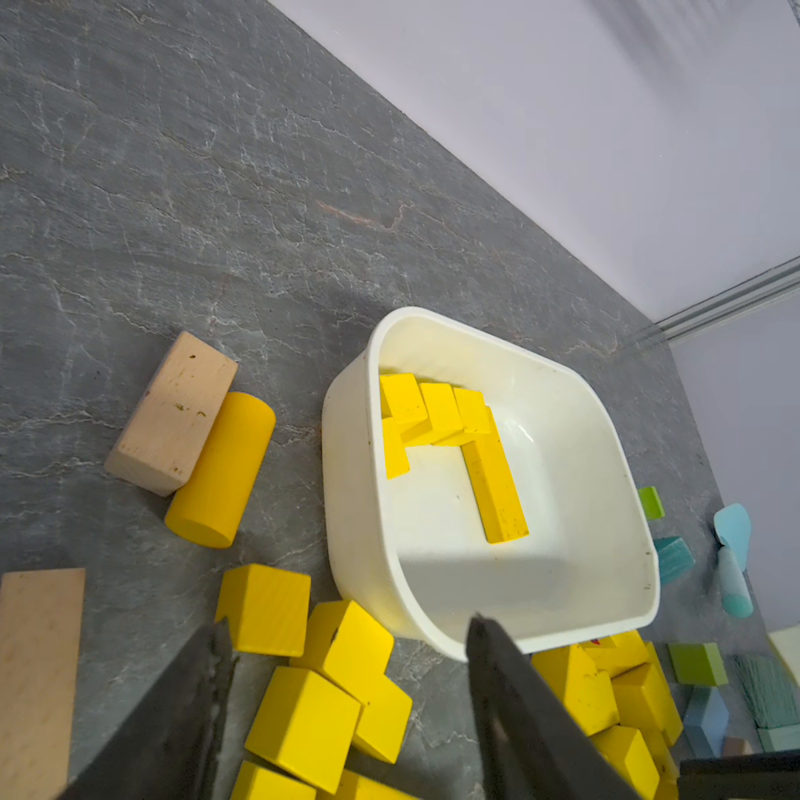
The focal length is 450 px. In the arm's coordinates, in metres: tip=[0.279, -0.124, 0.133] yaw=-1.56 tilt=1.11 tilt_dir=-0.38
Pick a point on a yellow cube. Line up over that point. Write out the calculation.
Yellow cube: pixel (349, 643)
Spot straight below the gripper: (160, 655)
Offset right in the image ≈ 0.070 m
Offset up in the image ≈ 0.004 m
Image right, in the arm's axes = (cos(yaw), sin(yaw)) = (cos(-1.56), sin(-1.56)) = (0.011, -1.000)
Image up, in the arm's axes = (-sin(yaw), cos(yaw)) = (1.000, 0.011)
Move = offset right · image right + offset up · image up = 0.070 · (0.011, -1.000) + 0.004 · (1.000, 0.011) = (0.005, -0.070) m
Target = tip + move = (0.279, -0.124) + (0.005, -0.070) = (0.284, -0.194) m
Length of the move = √(0.005² + (-0.070)²) = 0.070 m
Lined up before moving (within 0.02 m)? 0.070 ≥ 0.02, so no
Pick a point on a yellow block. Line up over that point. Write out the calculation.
Yellow block: pixel (304, 723)
Spot straight below the gripper: (160, 655)
Offset right in the image ≈ 0.049 m
Offset up in the image ≈ -0.023 m
Image right, in the arm's axes = (cos(yaw), sin(yaw)) = (cos(-1.56), sin(-1.56)) = (0.011, -1.000)
Image up, in the arm's axes = (-sin(yaw), cos(yaw)) = (1.000, 0.011)
Move = offset right · image right + offset up · image up = 0.049 · (0.011, -1.000) + (-0.023) · (1.000, 0.011) = (-0.022, -0.049) m
Target = tip + move = (0.279, -0.124) + (-0.022, -0.049) = (0.257, -0.173) m
Length of the move = √((-0.022)² + (-0.049)²) = 0.054 m
Lined up before moving (within 0.02 m)? 0.054 ≥ 0.02, so no
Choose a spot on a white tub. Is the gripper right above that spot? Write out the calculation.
White tub: pixel (567, 585)
Spot straight below the gripper: (160, 655)
Offset right in the image ≈ 0.290 m
Offset up in the image ≈ 0.043 m
Image right, in the arm's axes = (cos(yaw), sin(yaw)) = (cos(-1.56), sin(-1.56)) = (0.011, -1.000)
Image up, in the arm's axes = (-sin(yaw), cos(yaw)) = (1.000, 0.011)
Move = offset right · image right + offset up · image up = 0.290 · (0.011, -1.000) + 0.043 · (1.000, 0.011) = (0.046, -0.290) m
Target = tip + move = (0.279, -0.124) + (0.046, -0.290) = (0.325, -0.414) m
Length of the move = √(0.046² + (-0.290)²) = 0.294 m
Lined up (within 0.02 m)? 0.294 ≥ 0.02, so no
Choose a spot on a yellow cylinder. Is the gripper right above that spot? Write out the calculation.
Yellow cylinder: pixel (207, 509)
Spot straight below the gripper: (160, 655)
Offset right in the image ≈ 0.001 m
Offset up in the image ≈ 0.048 m
Image right, in the arm's axes = (cos(yaw), sin(yaw)) = (cos(-1.56), sin(-1.56)) = (0.011, -1.000)
Image up, in the arm's axes = (-sin(yaw), cos(yaw)) = (1.000, 0.011)
Move = offset right · image right + offset up · image up = 0.001 · (0.011, -1.000) + 0.048 · (1.000, 0.011) = (0.048, 0.000) m
Target = tip + move = (0.279, -0.124) + (0.048, 0.000) = (0.327, -0.124) m
Length of the move = √(0.048² + 0.000²) = 0.048 m
Lined up (within 0.02 m)? 0.048 ≥ 0.02, so no
